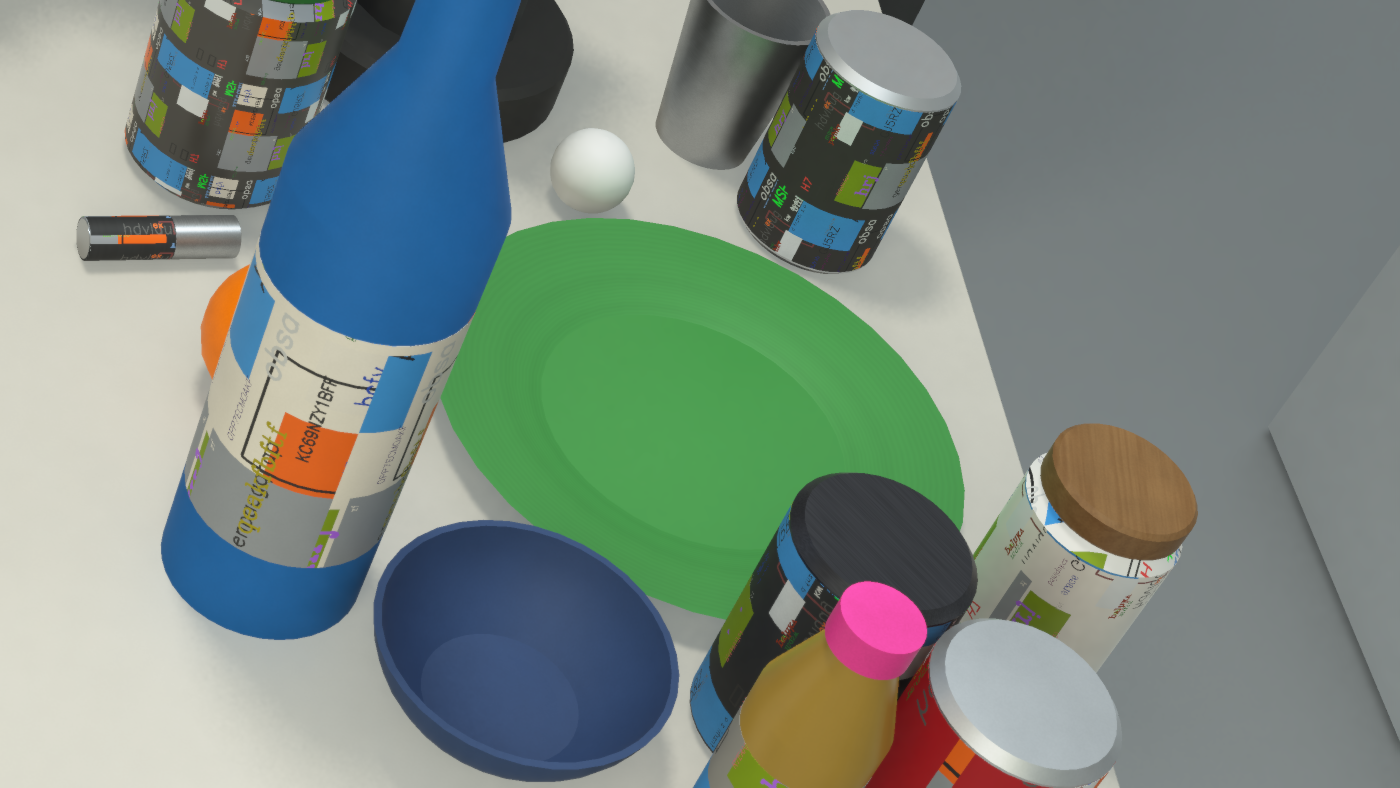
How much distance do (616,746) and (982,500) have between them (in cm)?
27.8

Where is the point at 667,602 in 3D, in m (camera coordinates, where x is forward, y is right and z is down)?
(0.930, -0.013, 0.082)

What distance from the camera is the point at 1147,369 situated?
9.100ft

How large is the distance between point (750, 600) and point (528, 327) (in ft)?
0.696

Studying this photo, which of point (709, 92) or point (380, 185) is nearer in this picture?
point (380, 185)

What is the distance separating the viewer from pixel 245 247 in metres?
1.015

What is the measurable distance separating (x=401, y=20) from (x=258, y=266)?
0.348m

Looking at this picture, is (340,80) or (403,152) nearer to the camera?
(403,152)

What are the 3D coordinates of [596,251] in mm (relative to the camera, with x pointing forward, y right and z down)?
(1081, -47, -65)

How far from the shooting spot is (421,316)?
2.517 ft

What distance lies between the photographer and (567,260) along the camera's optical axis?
3.508 ft

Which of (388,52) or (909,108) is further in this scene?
(909,108)

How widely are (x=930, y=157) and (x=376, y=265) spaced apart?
2236 mm

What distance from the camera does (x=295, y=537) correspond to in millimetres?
828

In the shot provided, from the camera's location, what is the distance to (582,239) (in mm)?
1081

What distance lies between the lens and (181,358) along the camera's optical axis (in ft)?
3.123

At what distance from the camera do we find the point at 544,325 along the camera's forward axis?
1039 mm
